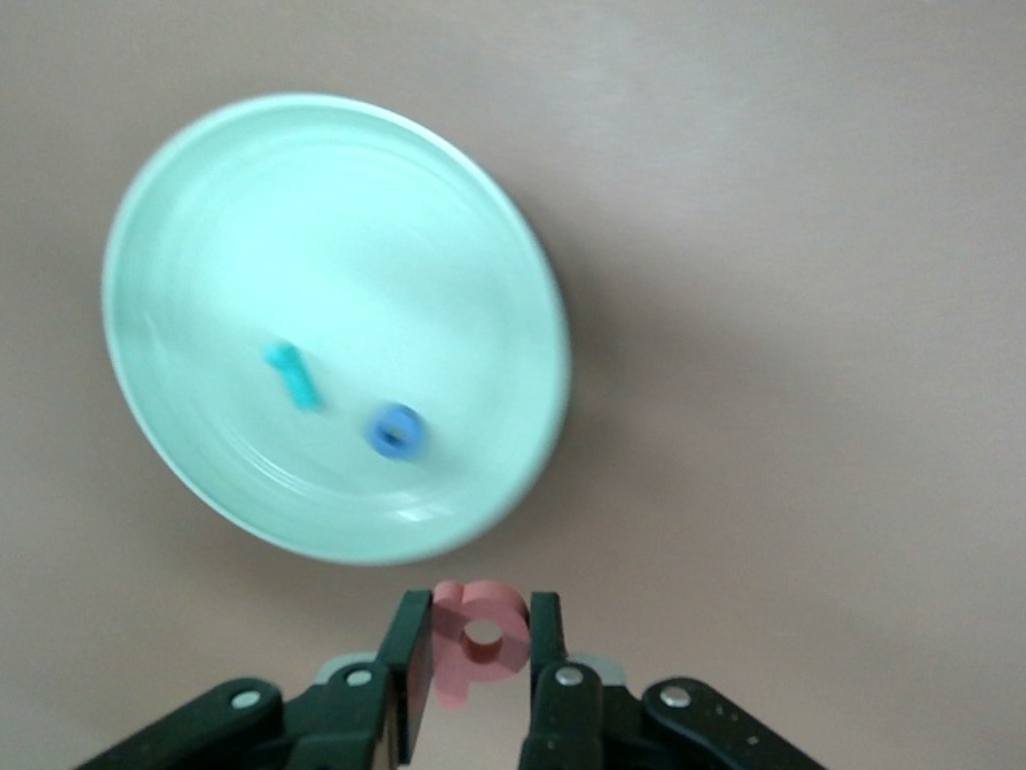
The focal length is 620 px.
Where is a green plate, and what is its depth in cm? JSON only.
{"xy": [308, 223], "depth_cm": 26.0}
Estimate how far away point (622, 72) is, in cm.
23.1
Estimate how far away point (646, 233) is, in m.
0.249
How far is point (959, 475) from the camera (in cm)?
26.4
